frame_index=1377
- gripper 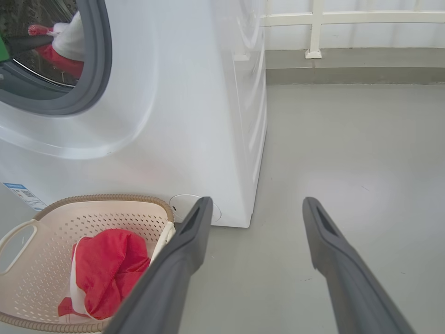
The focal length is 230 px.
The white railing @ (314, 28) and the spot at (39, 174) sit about 113.8 cm from each other.
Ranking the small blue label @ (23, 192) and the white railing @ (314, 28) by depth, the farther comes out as the white railing.
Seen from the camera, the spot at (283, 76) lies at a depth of 105.7 cm.
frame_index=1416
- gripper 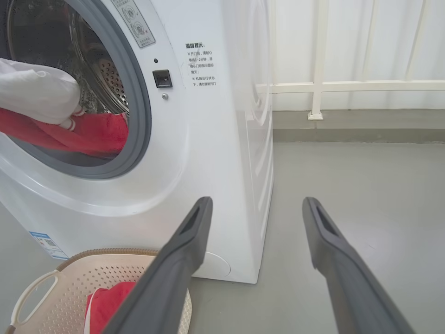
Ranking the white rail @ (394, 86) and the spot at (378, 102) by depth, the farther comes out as the spot at (378, 102).
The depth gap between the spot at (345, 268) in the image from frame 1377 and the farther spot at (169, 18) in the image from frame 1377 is 19.0 cm.
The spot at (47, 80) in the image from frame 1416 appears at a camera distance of 30.1 cm.
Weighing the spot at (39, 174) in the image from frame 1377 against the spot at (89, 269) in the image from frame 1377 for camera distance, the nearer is the spot at (89, 269) in the image from frame 1377.
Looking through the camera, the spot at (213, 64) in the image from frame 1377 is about 27.6 cm away.
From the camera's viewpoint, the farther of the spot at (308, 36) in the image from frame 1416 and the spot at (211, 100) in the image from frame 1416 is the spot at (308, 36) in the image from frame 1416.
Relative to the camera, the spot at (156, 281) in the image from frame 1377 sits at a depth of 6.6 cm.
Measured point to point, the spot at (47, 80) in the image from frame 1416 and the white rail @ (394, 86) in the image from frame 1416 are 129.5 cm apart.
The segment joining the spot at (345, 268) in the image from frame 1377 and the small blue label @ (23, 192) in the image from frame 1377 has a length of 76.7 cm.
